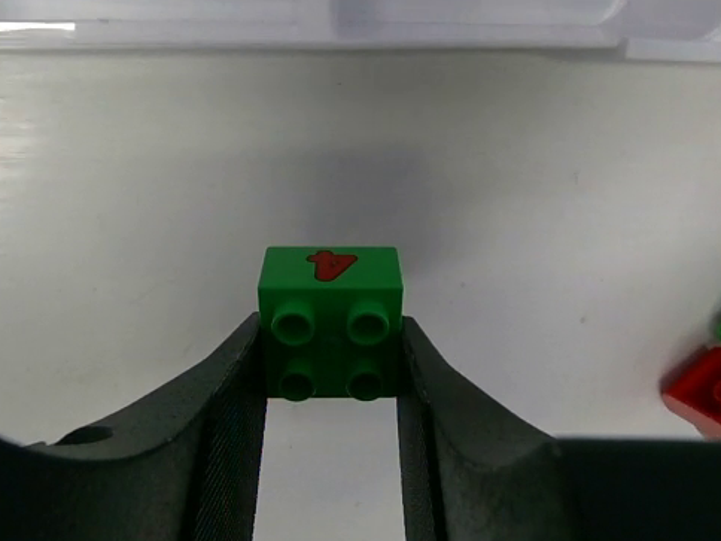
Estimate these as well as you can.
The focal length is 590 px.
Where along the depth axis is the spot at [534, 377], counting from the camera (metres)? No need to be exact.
0.23
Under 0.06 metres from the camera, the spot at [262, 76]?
No
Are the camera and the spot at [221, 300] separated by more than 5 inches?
Yes
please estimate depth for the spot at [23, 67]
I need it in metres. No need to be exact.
0.13
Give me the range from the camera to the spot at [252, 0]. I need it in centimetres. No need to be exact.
14
